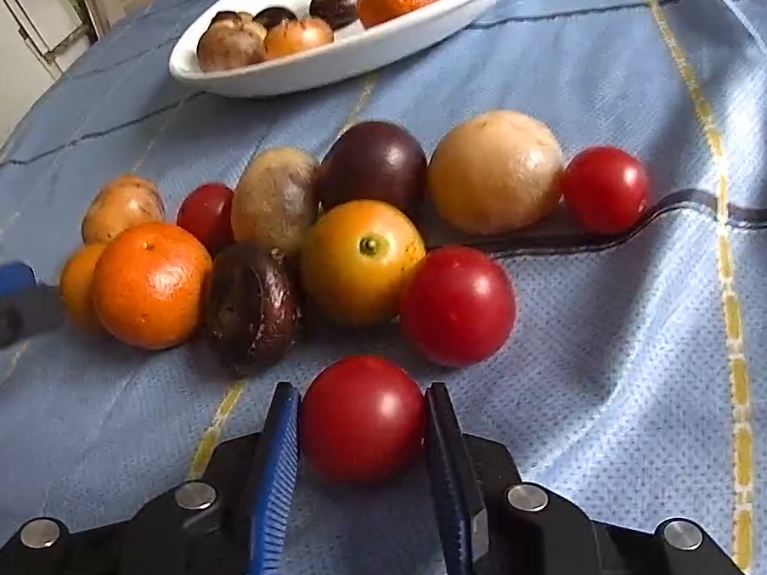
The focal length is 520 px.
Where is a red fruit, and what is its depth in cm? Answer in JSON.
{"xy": [603, 183], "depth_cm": 14.0}
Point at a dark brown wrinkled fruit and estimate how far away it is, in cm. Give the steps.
Pixel: (249, 290)
Edge pixels: (252, 243), (252, 372)
Size in the image = 372 − 243 = 129 px
Actual size ≈ 4.0 cm
Depth = focal length × actual size / size in the image = 520 × 4.0 / 129 = 16.1 cm
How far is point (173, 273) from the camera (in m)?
0.172
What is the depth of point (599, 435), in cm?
11.2
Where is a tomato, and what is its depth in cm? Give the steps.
Pixel: (456, 310)
Edge pixels: (426, 356), (492, 258)
Size in the image = √((492 − 426)² + (356 − 258)²) = 118 px
Actual size ≈ 3.0 cm
Depth = focal length × actual size / size in the image = 520 × 3.0 / 118 = 13.2 cm
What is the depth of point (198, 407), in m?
0.164
